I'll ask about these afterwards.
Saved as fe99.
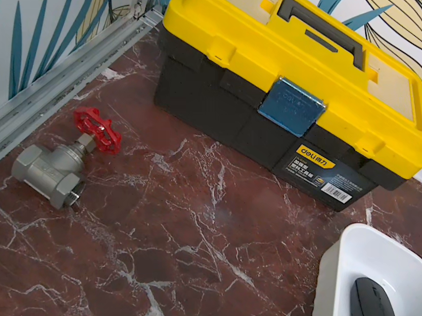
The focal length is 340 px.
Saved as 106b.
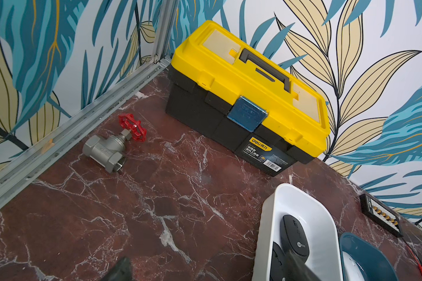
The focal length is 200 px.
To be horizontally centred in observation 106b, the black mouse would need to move left.
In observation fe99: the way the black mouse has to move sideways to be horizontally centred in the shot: left.
